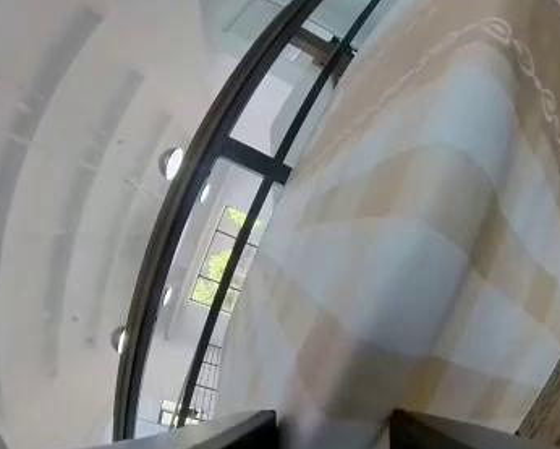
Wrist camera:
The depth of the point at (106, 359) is 388 cm.
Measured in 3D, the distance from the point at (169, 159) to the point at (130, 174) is 121 cm.
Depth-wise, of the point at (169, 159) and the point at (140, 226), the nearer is the point at (169, 159).
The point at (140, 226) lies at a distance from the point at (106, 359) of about 263 cm.
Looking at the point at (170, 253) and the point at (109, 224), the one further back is the point at (109, 224).
